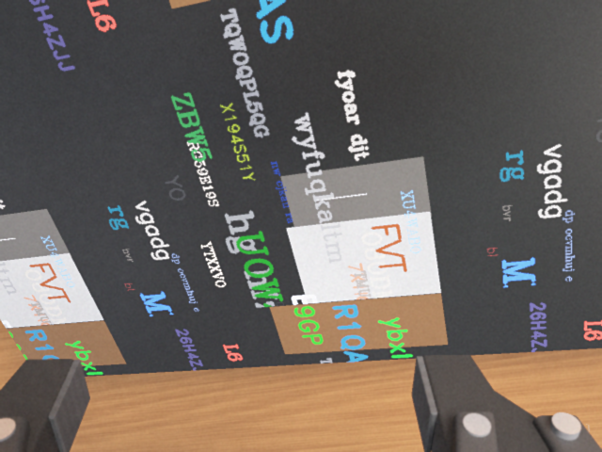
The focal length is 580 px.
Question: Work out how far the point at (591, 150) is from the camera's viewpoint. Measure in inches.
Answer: Maybe 6.2 in.

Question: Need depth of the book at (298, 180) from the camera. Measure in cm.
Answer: 17.6 cm from the camera.

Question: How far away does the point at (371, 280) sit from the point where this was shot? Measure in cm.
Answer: Roughly 19.2 cm.

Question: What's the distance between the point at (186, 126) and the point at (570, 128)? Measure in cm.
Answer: It comes to 10.7 cm.

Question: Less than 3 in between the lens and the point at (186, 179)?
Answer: no

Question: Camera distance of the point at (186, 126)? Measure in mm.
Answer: The point at (186, 126) sits about 172 mm away.

